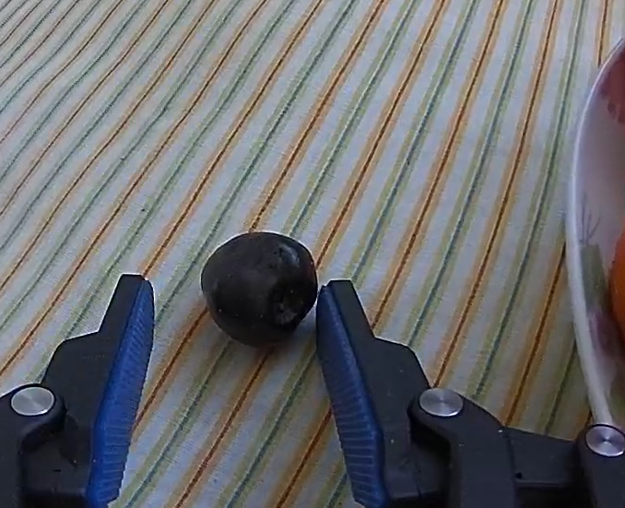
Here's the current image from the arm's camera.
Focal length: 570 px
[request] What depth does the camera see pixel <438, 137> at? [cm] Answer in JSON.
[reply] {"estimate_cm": 14.8}
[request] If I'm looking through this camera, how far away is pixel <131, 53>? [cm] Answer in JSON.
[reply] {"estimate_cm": 17.4}
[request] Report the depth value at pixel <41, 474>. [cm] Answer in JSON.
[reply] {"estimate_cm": 6.5}
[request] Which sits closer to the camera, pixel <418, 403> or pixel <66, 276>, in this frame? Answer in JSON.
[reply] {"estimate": "pixel <418, 403>"}
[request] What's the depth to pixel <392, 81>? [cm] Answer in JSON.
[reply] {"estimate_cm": 15.8}
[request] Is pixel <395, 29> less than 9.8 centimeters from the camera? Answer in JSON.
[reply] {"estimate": false}
